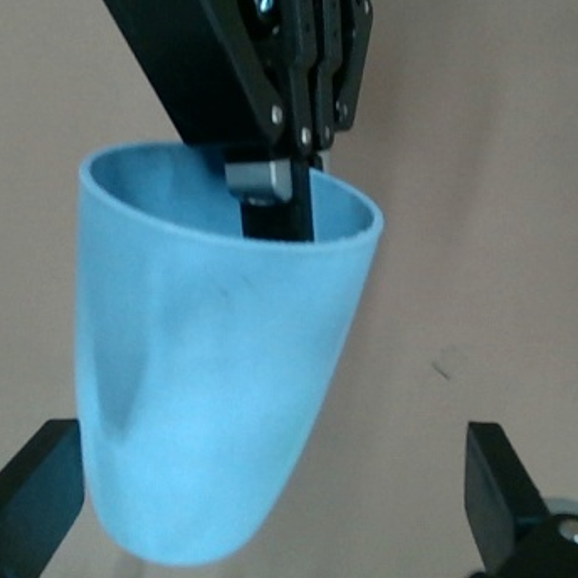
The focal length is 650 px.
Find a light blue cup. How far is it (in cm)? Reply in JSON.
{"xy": [214, 330], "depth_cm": 17.2}
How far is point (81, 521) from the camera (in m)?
0.543
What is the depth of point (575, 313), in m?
0.523
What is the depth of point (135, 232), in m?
0.165
